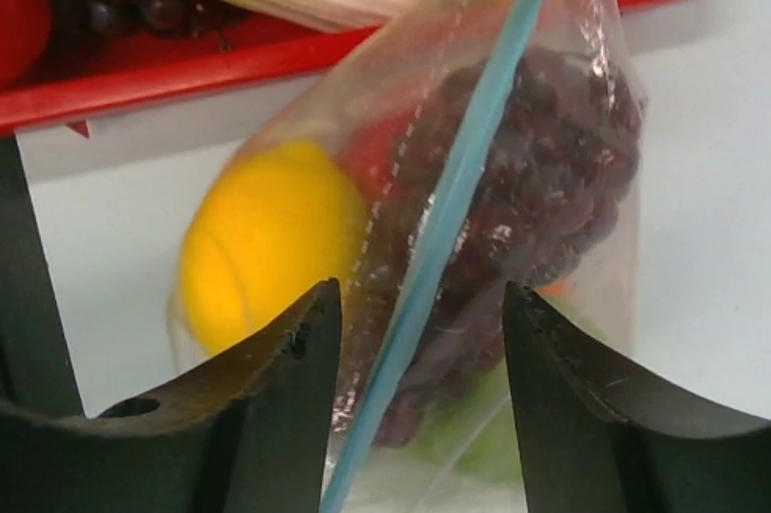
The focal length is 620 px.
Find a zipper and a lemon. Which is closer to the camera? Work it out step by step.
Zipper: at (459, 182), depth: about 16.2 cm
Lemon: at (255, 256), depth: about 19.3 cm
Depths: 16.2 < 19.3
Answer: zipper
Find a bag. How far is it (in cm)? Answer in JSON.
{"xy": [561, 159], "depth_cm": 19.1}
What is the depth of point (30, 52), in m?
0.245
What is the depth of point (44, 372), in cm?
30.9
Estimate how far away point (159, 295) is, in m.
0.319
